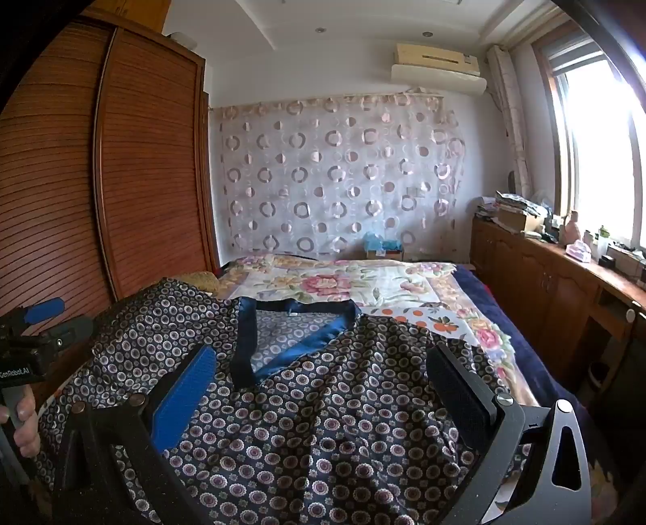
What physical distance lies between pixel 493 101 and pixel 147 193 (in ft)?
9.085

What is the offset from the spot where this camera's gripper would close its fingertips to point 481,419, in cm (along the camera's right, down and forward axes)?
(5.2, 1.0, -6.8)

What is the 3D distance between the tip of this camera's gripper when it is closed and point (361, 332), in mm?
285

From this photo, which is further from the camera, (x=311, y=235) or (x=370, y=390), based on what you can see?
(x=311, y=235)

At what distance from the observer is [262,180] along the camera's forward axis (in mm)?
2122

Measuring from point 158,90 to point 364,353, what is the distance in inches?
53.90

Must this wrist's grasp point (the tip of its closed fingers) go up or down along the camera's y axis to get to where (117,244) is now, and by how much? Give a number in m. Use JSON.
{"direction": "up", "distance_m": 0.168}

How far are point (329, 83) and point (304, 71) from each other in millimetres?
270

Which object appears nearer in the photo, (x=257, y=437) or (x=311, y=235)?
(x=257, y=437)

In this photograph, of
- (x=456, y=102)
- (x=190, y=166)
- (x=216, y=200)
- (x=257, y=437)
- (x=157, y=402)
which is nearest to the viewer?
(x=157, y=402)

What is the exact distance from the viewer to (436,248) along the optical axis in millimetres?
2126

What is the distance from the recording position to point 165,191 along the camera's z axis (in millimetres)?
994

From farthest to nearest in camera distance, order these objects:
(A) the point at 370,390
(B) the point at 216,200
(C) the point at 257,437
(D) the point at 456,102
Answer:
(B) the point at 216,200 → (D) the point at 456,102 → (A) the point at 370,390 → (C) the point at 257,437

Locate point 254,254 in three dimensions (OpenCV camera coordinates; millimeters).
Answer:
(-655, -230, 2391)

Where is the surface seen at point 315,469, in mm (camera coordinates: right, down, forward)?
(-6, 169, 177)

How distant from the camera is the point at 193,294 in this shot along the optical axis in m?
0.467

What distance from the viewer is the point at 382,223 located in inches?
84.04

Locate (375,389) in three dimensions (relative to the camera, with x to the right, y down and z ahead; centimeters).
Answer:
(6.5, 13.6, 28.4)

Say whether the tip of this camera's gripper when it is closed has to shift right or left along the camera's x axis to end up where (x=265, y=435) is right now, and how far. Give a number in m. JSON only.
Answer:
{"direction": "left", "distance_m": 0.061}

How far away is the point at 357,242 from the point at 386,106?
49.79 inches

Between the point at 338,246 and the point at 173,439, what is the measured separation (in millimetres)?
2230

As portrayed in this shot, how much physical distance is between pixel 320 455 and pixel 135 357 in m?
0.326

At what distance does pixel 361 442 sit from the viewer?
0.676ft

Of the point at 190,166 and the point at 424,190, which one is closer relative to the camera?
the point at 190,166

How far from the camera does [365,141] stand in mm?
1896

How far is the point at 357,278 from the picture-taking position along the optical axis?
1.302 metres

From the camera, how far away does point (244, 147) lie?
2022 millimetres
